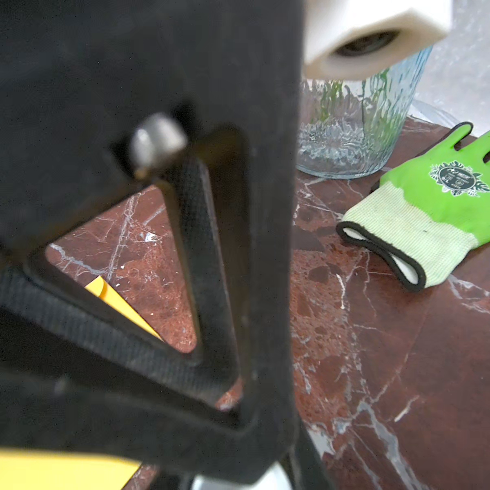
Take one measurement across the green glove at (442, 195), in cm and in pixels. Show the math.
Actual size: about 9.4 cm
Edge pixels: (413, 159), (481, 244)
Apparent size = sqrt((481 - 413)^2 + (244 - 159)^2) = 109 px
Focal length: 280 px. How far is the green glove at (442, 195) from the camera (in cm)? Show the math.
Distance = focal length * actual size / apparent size = 280 * 9.4 / 109 = 24.1 cm
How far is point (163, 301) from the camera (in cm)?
19.1
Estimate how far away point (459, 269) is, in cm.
20.3
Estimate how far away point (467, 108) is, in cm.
34.7
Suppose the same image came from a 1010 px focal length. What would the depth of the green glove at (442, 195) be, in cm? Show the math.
Distance = focal length * actual size / apparent size = 1010 * 9.4 / 109 = 87.1 cm
